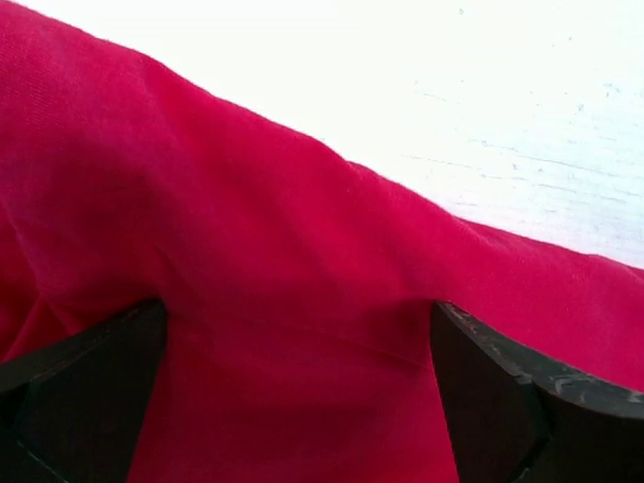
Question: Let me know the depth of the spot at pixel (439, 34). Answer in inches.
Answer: 6.7 in.

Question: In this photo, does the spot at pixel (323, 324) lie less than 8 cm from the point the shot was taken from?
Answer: No.

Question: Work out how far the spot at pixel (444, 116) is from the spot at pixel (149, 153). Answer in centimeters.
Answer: 10.5 cm.

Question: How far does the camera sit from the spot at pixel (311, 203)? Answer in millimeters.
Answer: 143 mm.

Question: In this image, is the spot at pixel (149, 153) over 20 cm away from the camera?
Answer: No.

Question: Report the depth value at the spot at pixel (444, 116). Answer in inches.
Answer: 6.9 in.

